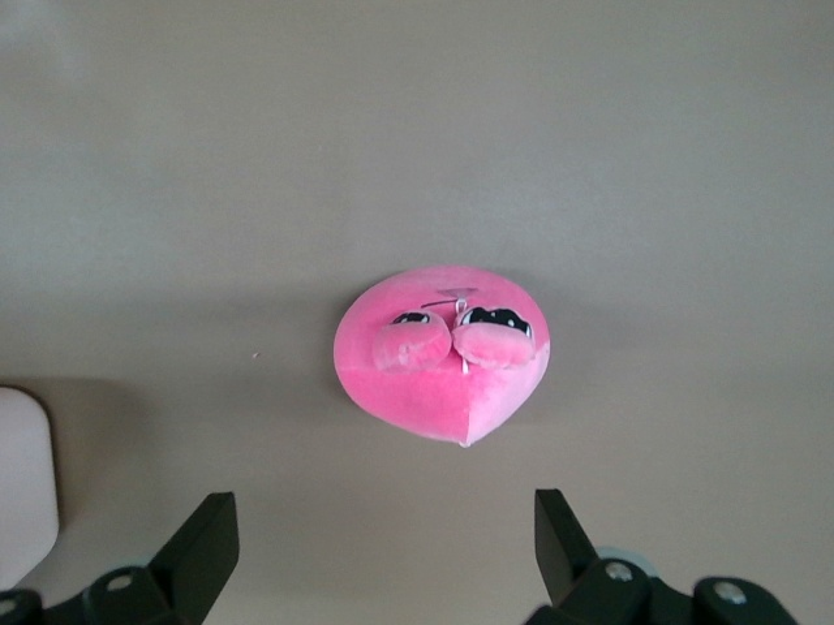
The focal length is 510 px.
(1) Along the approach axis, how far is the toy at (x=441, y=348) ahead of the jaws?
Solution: Roughly 0.16 meters
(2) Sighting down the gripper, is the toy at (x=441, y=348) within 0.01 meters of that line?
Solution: No
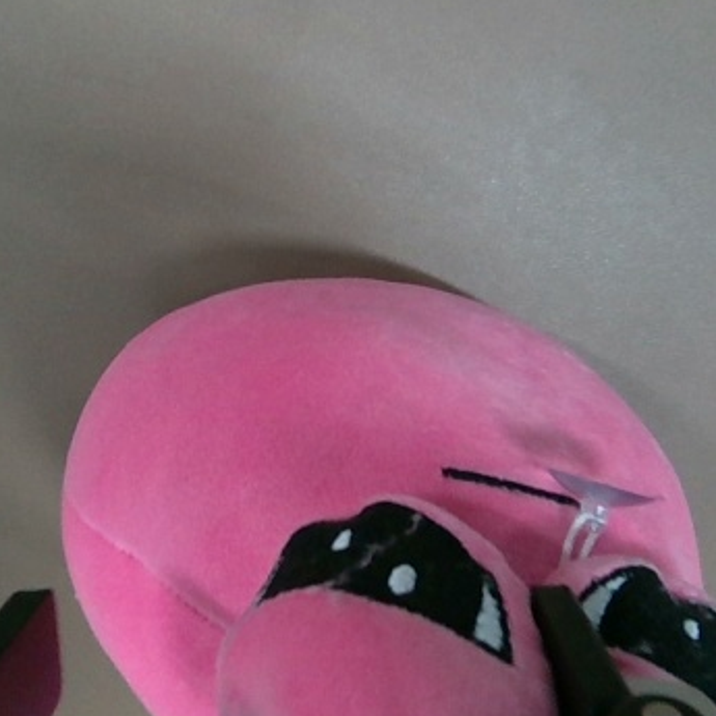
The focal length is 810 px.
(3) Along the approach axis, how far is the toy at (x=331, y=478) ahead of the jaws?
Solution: Roughly 0.04 meters
